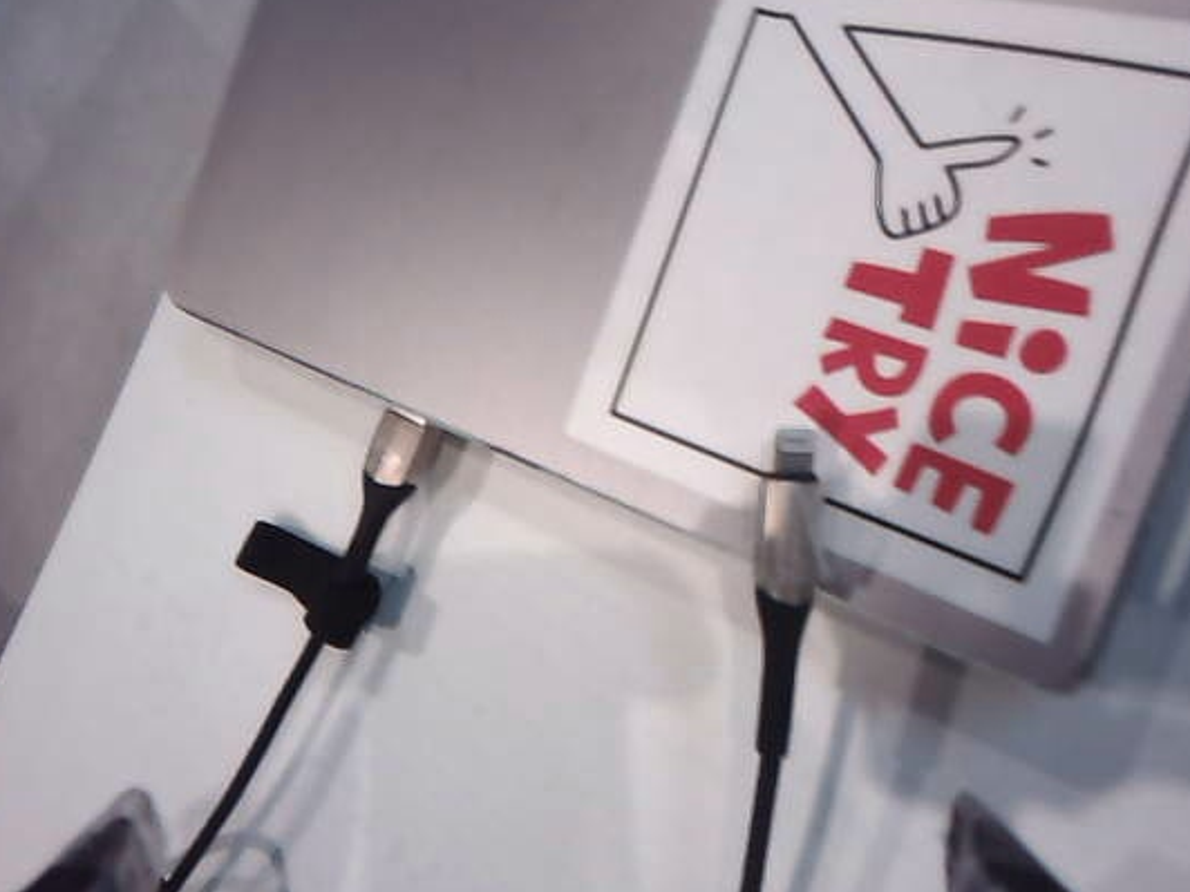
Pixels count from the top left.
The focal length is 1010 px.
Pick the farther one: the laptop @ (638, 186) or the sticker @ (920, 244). The laptop.
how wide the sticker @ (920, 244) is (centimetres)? About 9.1 centimetres.
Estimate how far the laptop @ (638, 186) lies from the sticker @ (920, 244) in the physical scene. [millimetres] About 55 millimetres.
